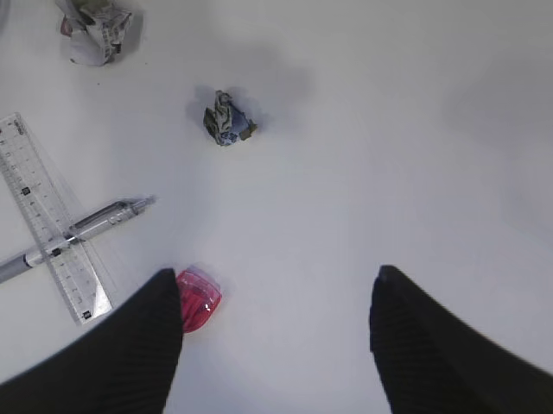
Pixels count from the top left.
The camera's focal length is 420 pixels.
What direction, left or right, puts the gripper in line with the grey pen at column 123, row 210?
For the grey pen at column 123, row 210, it's left.
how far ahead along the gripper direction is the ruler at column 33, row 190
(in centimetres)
Still 19.0 centimetres.
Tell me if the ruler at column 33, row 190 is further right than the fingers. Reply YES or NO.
NO.
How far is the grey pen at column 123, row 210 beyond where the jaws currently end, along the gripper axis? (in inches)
7.2 inches in the pointing direction.
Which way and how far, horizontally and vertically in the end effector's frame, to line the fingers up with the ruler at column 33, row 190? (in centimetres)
Aligning the claw with the ruler at column 33, row 190 in the gripper frame takes 17.3 centimetres to the left and 5.6 centimetres down.
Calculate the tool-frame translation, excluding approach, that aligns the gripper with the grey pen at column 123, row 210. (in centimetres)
Go 10.7 centimetres to the left and 7.0 centimetres down.
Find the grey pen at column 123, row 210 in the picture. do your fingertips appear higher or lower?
In the picture, the fingertips appear lower than the grey pen at column 123, row 210.
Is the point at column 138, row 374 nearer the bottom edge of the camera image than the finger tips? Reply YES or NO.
YES.
